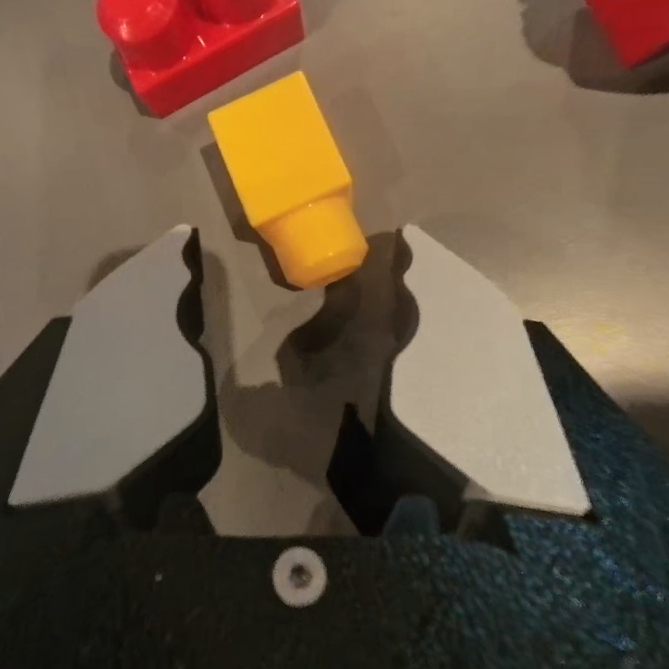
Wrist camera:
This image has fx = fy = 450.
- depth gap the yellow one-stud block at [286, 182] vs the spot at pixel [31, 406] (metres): 0.051
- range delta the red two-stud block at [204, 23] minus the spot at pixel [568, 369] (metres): 0.048
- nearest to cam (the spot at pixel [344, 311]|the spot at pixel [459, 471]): spot at pixel [459, 471]
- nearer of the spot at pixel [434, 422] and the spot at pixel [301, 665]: spot at pixel [301, 665]
